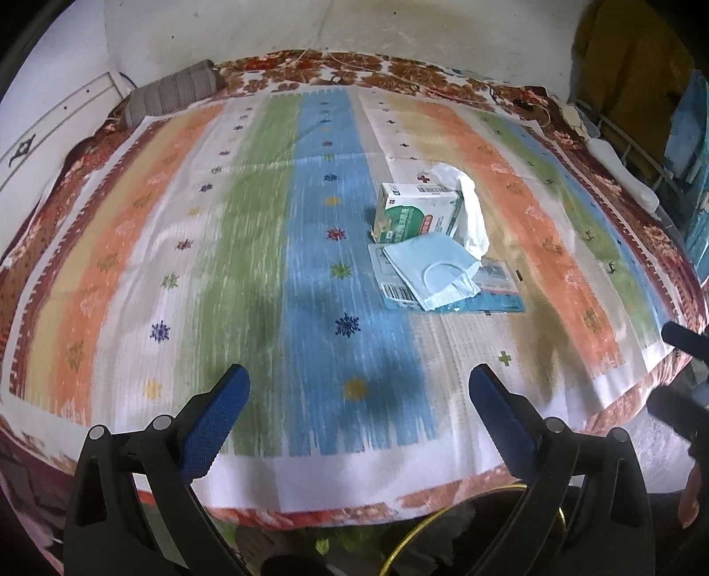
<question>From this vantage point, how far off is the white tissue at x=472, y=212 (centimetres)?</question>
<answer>26.5 cm</answer>
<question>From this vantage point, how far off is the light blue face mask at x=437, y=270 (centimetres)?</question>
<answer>25.9 cm</answer>
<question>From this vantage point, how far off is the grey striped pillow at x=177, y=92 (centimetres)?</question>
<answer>56.6 cm</answer>
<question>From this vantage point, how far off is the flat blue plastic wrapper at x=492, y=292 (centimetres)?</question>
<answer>27.5 cm</answer>
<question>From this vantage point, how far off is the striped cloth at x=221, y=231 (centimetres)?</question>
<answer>29.5 cm</answer>
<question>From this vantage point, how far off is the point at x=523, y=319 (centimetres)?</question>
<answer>26.0 cm</answer>
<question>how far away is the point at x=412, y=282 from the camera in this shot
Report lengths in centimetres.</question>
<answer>26.0 cm</answer>
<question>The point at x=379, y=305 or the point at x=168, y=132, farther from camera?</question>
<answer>The point at x=168, y=132</answer>
